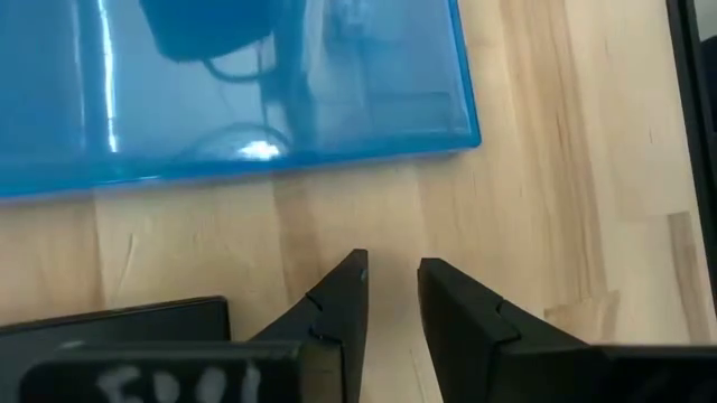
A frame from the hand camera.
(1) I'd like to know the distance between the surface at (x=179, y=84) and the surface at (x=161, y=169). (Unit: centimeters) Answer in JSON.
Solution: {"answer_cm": 2.7}
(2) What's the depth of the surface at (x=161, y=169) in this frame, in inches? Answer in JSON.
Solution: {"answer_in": 4.3}
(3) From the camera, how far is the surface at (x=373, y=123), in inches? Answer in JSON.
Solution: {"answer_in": 5.2}
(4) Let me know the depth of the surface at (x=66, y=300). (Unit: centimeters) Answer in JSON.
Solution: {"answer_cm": 10.1}
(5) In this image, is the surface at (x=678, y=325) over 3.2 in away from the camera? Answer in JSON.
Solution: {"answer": true}
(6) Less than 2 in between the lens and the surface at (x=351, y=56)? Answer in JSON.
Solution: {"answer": false}
